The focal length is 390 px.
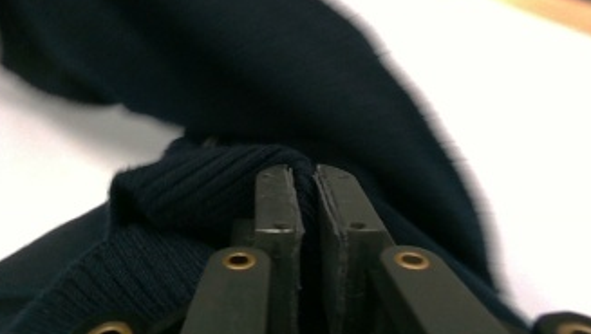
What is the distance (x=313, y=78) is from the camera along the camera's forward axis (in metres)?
0.14

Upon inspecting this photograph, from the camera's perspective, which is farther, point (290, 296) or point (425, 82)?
point (425, 82)

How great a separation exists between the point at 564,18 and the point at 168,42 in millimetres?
379

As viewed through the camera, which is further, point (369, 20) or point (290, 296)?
point (369, 20)

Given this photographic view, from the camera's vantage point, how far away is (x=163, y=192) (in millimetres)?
103

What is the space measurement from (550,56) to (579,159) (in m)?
0.10

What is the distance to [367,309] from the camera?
80mm

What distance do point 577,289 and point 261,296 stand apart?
203mm

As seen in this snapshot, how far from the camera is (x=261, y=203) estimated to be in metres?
0.09

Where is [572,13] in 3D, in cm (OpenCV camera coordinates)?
(25.5, -14.2, 38.1)

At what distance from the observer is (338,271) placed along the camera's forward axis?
0.08 metres

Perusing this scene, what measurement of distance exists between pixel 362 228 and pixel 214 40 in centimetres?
9.7

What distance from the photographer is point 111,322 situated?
0.191ft

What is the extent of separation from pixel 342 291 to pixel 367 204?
0.02 m

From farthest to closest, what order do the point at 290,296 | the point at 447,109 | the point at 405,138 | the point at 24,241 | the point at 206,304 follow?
1. the point at 447,109
2. the point at 24,241
3. the point at 405,138
4. the point at 290,296
5. the point at 206,304

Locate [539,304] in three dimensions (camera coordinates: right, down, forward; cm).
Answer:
(11.6, 6.6, 19.4)

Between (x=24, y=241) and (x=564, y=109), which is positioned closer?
(x=24, y=241)

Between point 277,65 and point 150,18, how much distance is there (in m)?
0.06

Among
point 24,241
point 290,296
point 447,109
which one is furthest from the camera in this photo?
point 447,109

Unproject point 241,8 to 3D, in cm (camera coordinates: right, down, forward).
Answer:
(-2.0, -6.0, 14.7)

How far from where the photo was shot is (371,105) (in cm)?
14.1

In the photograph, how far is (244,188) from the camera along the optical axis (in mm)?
113

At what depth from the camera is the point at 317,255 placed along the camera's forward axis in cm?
9.5
